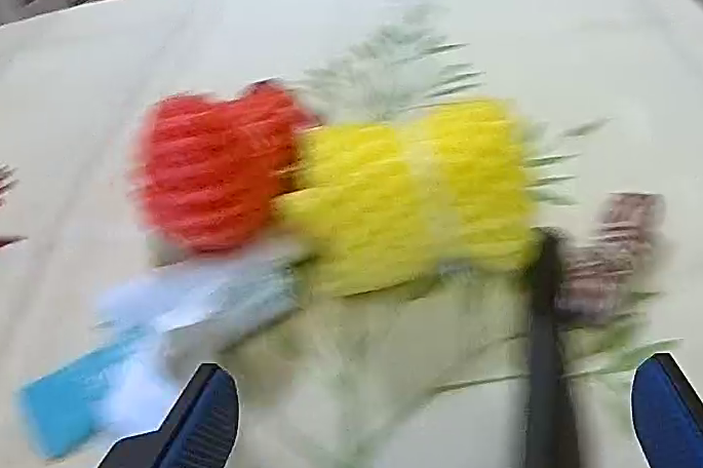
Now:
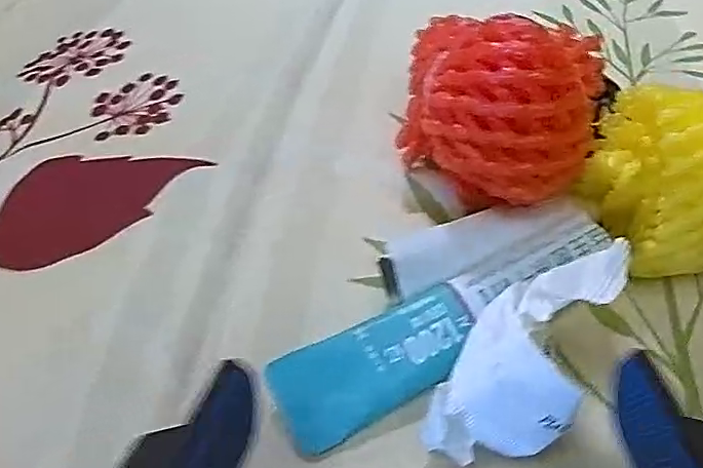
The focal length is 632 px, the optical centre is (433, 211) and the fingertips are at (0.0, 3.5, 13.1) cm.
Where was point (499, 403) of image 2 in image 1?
[140, 412]
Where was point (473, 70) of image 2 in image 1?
[158, 143]
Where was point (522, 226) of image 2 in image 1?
[224, 266]
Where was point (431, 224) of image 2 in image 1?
[150, 274]
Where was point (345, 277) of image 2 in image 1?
[88, 324]
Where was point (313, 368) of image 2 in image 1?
[45, 395]
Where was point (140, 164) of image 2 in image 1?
out of view
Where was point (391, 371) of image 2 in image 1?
[96, 394]
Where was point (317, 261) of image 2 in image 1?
[71, 312]
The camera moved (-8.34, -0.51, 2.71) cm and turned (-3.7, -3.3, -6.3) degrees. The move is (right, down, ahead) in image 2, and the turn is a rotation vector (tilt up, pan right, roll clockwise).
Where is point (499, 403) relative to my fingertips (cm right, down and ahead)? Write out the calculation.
In image 1: (140, 412)
Lens distortion: too large to triangulate
Depth by eye: about 12.2 cm
Right of the camera = (x - centre x) * depth / focal length = (499 - 433) * 12.2 / 632 = 1.3 cm
Down from the camera = (y - centre y) * depth / focal length = (403 - 211) * 12.2 / 632 = 3.7 cm
From the fingertips = (right, down, depth) - fingertips = (1.3, 3.7, 12.2) - (0.0, 3.5, 13.1) = (1.3, 0.2, -0.9) cm
Is that point where the fingertips would close? yes
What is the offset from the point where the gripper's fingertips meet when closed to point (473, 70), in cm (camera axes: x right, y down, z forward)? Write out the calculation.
In image 1: (158, 143)
Lens distortion: too large to triangulate
Depth by eye: about 15.8 cm
Right of the camera = (x - centre x) * depth / focal length = (473 - 433) * 15.8 / 632 = 1.0 cm
Down from the camera = (y - centre y) * depth / focal length = (70 - 211) * 15.8 / 632 = -3.5 cm
From the fingertips = (right, down, depth) - fingertips = (1.0, -3.5, 15.8) - (0.0, 3.5, 13.1) = (1.0, -7.0, 2.7) cm
Is that point where the fingertips would close? no
